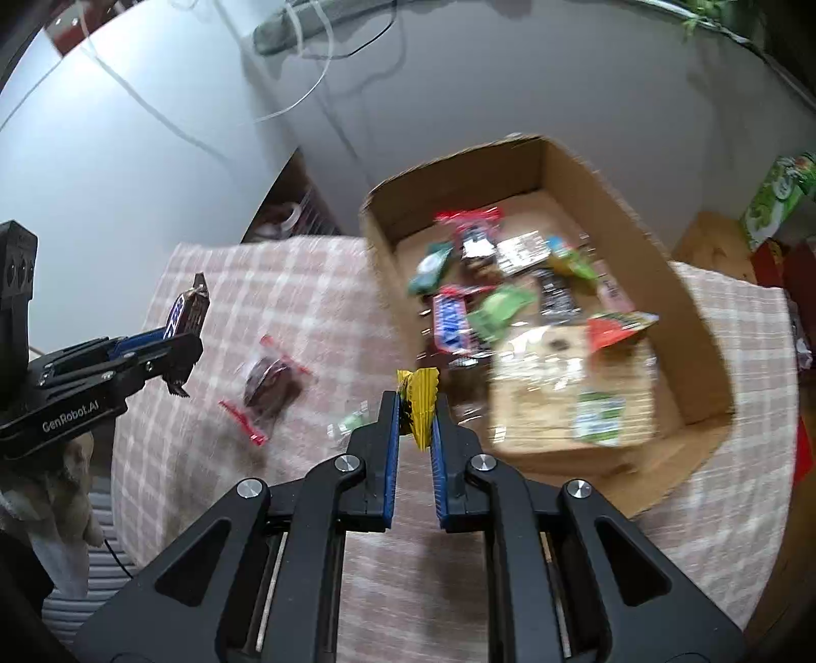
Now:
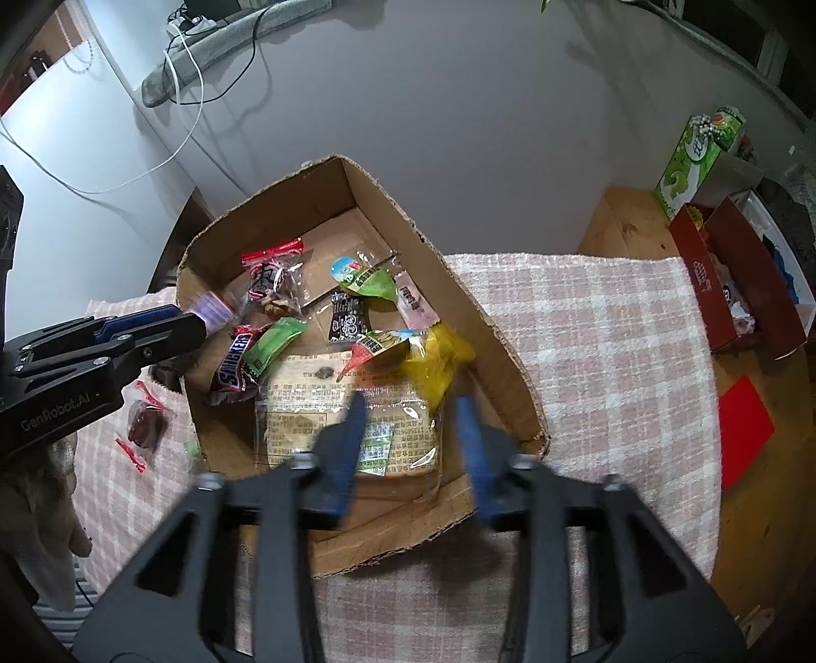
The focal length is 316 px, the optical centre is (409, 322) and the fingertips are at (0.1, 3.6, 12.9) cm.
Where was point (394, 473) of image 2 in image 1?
[626, 442]
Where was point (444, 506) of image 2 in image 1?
[652, 474]
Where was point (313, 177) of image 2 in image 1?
[517, 150]
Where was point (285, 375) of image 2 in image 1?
[519, 343]
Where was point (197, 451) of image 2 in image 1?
[365, 423]
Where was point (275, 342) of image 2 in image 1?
[505, 309]
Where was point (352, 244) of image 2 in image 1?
[547, 224]
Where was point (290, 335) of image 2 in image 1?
[521, 303]
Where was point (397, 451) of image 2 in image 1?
[629, 422]
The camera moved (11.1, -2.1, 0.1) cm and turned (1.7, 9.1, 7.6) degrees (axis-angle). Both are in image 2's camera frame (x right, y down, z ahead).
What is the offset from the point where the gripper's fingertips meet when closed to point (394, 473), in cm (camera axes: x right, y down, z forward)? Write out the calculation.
Same point in image 1: (626, 442)
Lens distortion: too large to triangulate
Depth: about 14.8 cm
Right of the camera: about -0.8 cm
Down from the camera: about 7.7 cm
Offset = (right, down, depth) - fingertips = (-0.8, 7.7, 14.8) - (0.1, 3.6, 12.9) = (-0.9, 4.1, 1.9) cm
Between the fingers? no
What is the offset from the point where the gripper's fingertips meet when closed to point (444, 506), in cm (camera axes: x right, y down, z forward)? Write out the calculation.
Same point in image 1: (652, 474)
Lens distortion: too large to triangulate
Depth: about 14.0 cm
Right of the camera: about 1.8 cm
Down from the camera: about 9.4 cm
Offset = (right, down, depth) - fingertips = (1.8, 9.4, 14.0) - (0.1, 3.6, 12.9) = (1.7, 5.8, 1.1) cm
Between the fingers? no
